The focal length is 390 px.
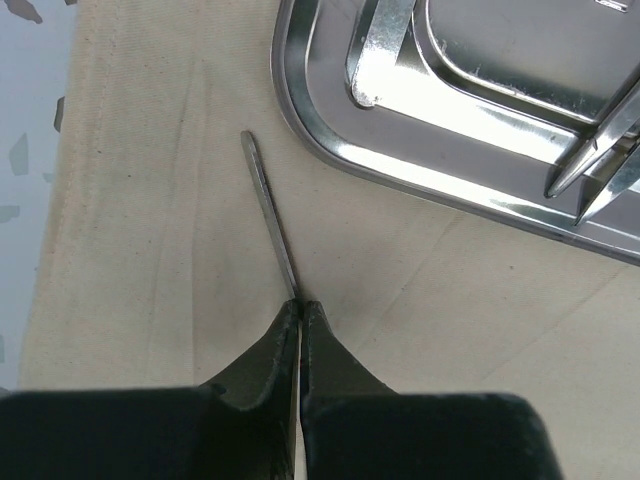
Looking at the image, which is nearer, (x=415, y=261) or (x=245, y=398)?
(x=245, y=398)

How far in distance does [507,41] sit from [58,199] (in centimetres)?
16.1

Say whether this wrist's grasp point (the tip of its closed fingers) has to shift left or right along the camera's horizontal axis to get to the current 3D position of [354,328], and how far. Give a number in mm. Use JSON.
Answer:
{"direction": "right", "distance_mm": 19}

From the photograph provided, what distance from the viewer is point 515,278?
14.7 centimetres

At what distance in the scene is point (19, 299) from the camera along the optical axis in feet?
0.504

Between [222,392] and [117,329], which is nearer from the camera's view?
[222,392]

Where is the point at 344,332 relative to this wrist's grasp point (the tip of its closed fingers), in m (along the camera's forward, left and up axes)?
(0.007, -0.015, -0.011)

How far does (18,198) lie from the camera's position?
140mm

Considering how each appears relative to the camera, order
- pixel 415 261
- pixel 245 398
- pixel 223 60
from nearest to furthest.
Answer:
1. pixel 245 398
2. pixel 223 60
3. pixel 415 261

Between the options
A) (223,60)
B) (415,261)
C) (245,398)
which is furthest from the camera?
(415,261)

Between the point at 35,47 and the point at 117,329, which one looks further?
the point at 117,329

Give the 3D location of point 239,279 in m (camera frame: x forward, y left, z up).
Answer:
(0.148, 0.033, -0.014)

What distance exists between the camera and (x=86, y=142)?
0.132m

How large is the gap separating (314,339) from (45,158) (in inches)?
4.52

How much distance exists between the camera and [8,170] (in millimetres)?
137

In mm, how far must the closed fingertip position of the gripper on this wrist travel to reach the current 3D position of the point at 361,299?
22

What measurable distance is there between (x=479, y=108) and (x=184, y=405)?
0.125m

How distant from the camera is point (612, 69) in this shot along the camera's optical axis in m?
0.121

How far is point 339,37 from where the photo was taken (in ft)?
0.392

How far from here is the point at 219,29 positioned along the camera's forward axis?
12.0cm

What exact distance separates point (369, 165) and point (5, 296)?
0.151 m

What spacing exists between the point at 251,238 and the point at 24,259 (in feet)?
0.292

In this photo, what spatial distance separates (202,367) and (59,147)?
3.87 inches

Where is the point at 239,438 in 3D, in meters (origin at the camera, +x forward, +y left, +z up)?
(0.045, 0.010, -0.023)

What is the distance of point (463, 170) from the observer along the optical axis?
13.2 cm

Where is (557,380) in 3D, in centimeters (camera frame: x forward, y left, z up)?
(16.2, -9.7, -5.8)

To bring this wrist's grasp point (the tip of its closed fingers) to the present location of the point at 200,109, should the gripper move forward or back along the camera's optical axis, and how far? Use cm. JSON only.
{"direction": "back", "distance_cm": 2.0}
